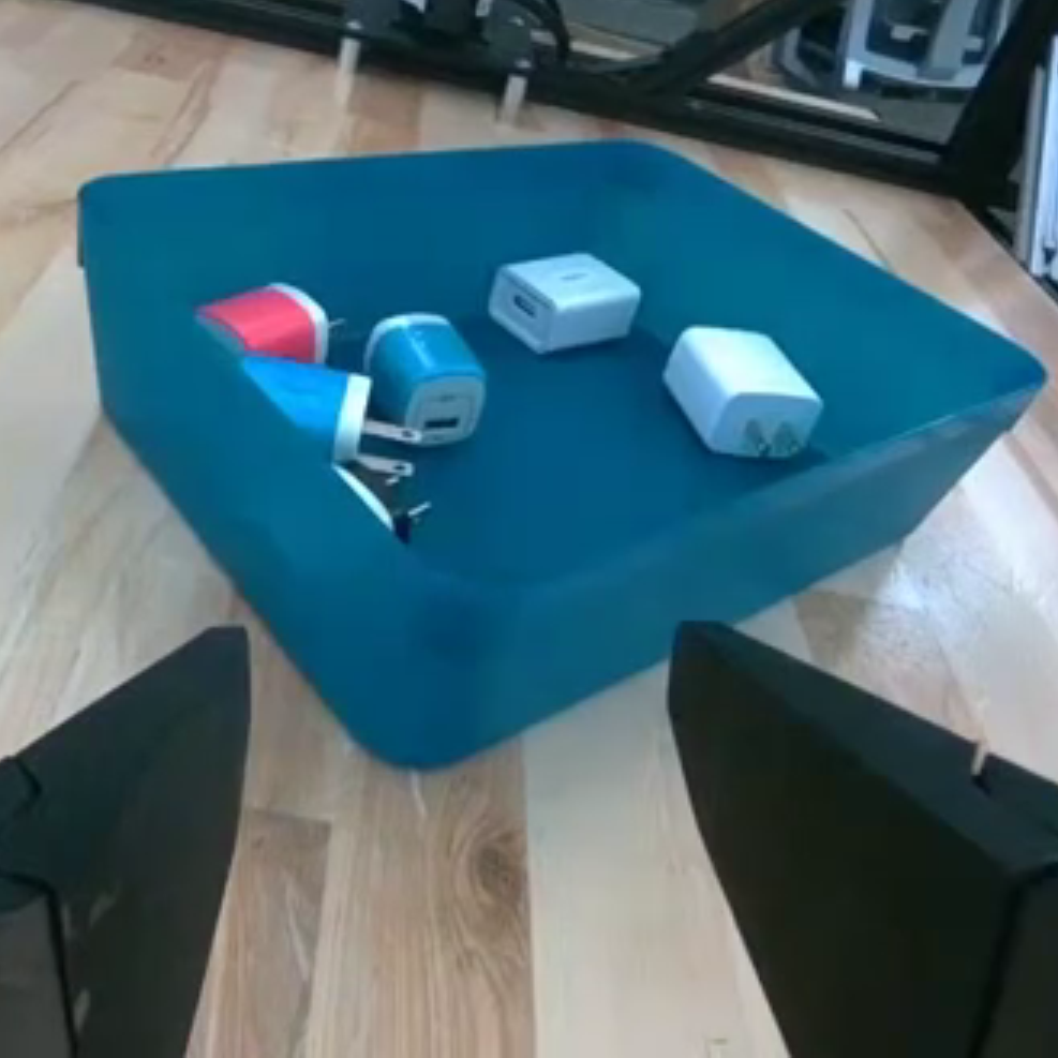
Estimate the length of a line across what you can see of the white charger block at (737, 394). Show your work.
Physical span ≈ 4.2 cm
Edges: (696, 430), (782, 357)
Apparent span = √((782 - 696)² + (430 - 357)²) = 113 px
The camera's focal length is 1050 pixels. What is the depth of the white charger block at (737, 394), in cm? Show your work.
Depth = focal length × physical span / apparent span = 1050 × 4.2 / 113 = 39.0 cm
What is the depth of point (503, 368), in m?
0.396
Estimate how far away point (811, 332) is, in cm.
38.8
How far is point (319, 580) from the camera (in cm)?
23.4
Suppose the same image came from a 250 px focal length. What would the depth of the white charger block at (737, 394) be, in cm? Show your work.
Depth = focal length × physical span / apparent span = 250 × 4.2 / 113 = 9.3 cm
